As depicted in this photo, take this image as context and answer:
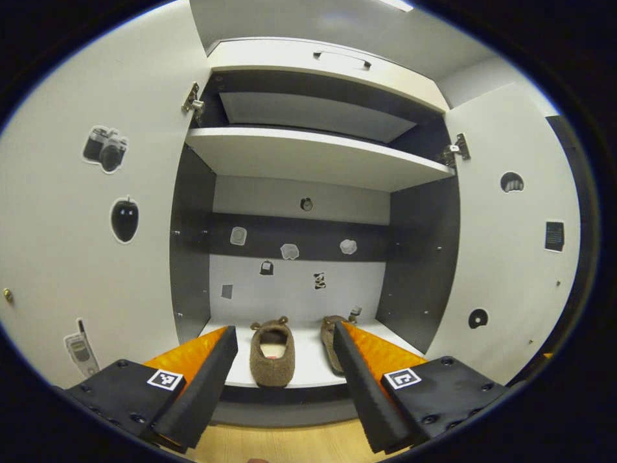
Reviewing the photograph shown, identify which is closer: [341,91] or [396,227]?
[341,91]

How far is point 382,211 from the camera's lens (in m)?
0.612

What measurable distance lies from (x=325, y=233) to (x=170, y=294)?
1.413 ft

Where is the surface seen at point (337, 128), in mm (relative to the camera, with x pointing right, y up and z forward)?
(91, 328, 513)

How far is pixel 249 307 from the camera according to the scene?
54.7 cm

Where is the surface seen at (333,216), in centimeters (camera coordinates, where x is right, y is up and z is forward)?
(7.2, 4.9, 58.6)

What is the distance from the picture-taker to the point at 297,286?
57.4 cm

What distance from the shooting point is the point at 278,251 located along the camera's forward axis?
0.561 metres

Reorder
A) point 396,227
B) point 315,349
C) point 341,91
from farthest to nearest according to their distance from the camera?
1. point 396,227
2. point 315,349
3. point 341,91

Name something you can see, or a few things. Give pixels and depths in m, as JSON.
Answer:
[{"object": "back wall", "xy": [291, 289], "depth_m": 0.571}]

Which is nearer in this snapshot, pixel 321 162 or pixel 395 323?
pixel 321 162

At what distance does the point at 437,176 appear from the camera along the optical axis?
369 mm

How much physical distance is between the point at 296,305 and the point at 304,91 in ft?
2.049

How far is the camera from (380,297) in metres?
0.611

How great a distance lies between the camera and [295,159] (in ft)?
1.215

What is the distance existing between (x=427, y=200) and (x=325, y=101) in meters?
0.350

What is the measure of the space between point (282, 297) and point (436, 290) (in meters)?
0.412

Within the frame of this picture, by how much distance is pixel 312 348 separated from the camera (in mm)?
424
